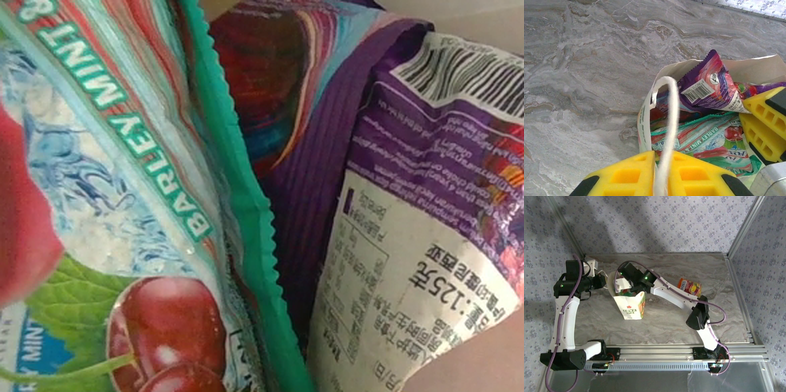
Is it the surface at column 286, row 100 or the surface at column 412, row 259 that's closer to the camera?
the surface at column 412, row 259
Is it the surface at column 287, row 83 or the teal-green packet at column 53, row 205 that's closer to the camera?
the teal-green packet at column 53, row 205
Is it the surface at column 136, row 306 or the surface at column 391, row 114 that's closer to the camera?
the surface at column 136, row 306
